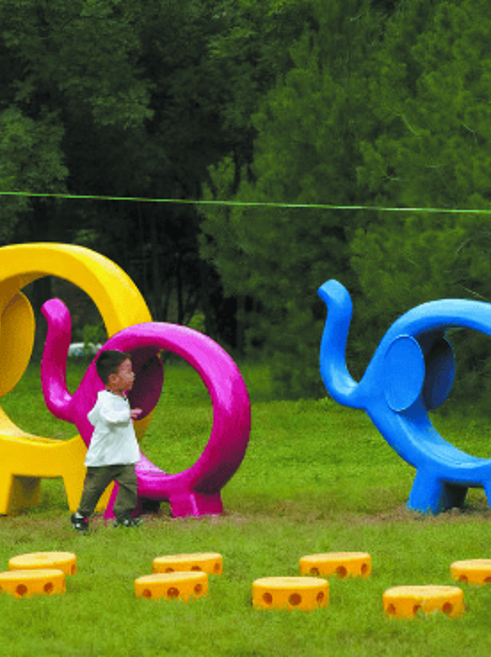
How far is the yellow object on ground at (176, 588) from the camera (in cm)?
1205.1
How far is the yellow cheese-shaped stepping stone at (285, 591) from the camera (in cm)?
1156.2
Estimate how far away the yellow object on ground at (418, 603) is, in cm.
1115.5
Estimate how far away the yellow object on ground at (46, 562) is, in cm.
1330.9
